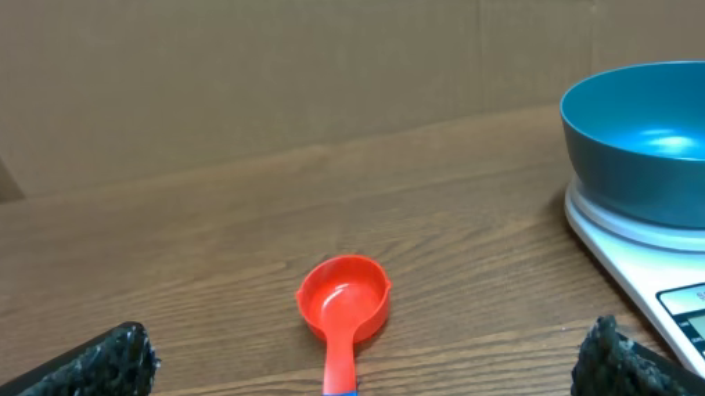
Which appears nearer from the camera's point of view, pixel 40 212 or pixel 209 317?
pixel 209 317

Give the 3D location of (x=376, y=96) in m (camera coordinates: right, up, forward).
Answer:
(0.031, 0.133, 0.585)

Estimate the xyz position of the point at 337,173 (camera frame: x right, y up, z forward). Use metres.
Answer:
(-0.017, 0.028, 0.524)

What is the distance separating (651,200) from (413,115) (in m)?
0.359

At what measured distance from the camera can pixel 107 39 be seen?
21.34 inches

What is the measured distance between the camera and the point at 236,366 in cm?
31.3

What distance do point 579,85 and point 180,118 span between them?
472 mm

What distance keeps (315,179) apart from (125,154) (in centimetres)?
27.8

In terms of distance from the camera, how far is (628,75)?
1.177 feet

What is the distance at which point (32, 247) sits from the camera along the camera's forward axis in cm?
51.4

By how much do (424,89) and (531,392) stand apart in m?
0.416

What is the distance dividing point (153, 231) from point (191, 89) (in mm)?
193

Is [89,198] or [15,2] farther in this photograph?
[89,198]

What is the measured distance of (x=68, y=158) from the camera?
0.614m

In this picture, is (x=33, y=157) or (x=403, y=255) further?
(x=33, y=157)

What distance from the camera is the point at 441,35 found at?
21.64 inches

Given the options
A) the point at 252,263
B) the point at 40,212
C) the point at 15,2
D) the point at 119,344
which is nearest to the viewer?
the point at 119,344

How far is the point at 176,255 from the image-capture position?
44.3cm

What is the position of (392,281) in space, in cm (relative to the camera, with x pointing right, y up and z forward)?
(3.2, -6.5, 35.3)

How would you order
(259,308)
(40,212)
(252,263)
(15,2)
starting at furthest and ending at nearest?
(40,212)
(15,2)
(252,263)
(259,308)

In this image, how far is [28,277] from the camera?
1.516ft

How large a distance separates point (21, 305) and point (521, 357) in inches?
17.11

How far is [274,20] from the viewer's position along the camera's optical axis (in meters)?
0.537
